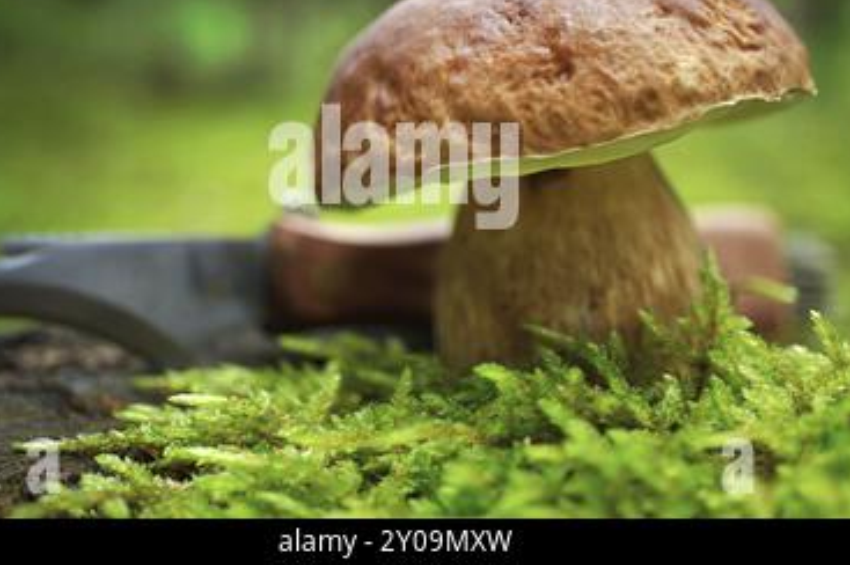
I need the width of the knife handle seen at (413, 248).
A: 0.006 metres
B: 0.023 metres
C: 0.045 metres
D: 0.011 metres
B

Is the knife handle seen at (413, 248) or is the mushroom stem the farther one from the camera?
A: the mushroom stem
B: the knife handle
B

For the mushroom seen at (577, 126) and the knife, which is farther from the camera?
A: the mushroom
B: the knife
B

